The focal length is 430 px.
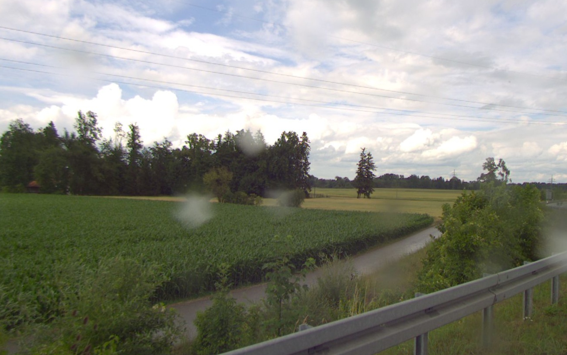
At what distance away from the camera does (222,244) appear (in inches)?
1216

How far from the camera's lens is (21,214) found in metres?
52.6

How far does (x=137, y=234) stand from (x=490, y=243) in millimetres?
31018

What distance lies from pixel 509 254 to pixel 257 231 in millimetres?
27569

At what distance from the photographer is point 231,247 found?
97.1 ft

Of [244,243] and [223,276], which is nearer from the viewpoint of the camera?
[223,276]

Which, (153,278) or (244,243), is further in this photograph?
(244,243)

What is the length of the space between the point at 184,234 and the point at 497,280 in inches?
1154

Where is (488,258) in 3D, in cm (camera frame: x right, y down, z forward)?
(513, 195, 1060)

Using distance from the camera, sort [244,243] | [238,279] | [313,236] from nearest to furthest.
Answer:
[238,279]
[244,243]
[313,236]

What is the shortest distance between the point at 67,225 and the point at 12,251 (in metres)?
14.8

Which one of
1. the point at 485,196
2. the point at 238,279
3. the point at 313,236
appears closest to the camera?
the point at 485,196

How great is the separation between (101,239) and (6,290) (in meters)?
14.3

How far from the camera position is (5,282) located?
774 inches

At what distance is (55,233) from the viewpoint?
120 ft

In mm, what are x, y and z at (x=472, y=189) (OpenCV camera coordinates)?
(6541, 408, 14709)

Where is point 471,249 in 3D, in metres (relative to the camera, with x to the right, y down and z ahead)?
(4.72, 1.72, 10.64)

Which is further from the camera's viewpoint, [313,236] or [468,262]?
[313,236]

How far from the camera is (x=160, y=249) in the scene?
2650 cm

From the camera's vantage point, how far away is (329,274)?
19.7 metres

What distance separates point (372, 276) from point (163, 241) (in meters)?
15.6

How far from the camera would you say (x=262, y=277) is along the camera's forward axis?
1045 inches

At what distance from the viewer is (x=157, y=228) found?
40287 mm
